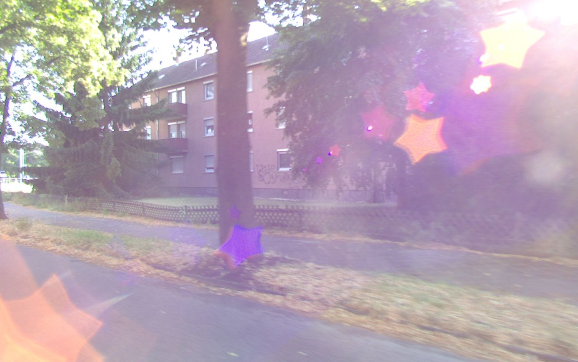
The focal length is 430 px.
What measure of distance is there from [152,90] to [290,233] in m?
27.1

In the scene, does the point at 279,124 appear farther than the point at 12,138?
Yes

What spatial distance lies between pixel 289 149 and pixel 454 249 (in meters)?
5.58

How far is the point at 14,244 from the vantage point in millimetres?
11231

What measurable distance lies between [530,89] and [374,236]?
4617 mm

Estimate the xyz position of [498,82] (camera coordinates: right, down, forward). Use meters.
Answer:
(4.85, -2.23, 10.16)

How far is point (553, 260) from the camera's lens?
733 cm

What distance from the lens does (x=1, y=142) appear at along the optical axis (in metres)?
15.6

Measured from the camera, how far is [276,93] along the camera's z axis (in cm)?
2881

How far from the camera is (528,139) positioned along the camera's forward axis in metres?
8.63

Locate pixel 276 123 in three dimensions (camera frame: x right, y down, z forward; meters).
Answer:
(-0.83, -3.72, 28.86)

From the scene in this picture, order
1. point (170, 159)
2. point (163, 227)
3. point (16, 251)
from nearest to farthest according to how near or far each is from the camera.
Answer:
point (16, 251) → point (163, 227) → point (170, 159)

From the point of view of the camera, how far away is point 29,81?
1732 centimetres

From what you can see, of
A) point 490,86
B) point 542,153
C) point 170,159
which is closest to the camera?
point 542,153

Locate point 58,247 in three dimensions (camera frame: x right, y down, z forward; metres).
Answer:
(-5.37, 1.51, 10.06)

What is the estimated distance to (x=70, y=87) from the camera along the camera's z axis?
65.1 ft

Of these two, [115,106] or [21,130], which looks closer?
[21,130]

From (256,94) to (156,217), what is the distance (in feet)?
53.4

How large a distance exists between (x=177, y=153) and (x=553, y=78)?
2891 cm

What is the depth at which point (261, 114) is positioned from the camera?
29.7 m

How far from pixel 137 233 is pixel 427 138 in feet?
28.0

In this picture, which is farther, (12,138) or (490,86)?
(12,138)

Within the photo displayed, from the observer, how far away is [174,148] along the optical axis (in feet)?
113
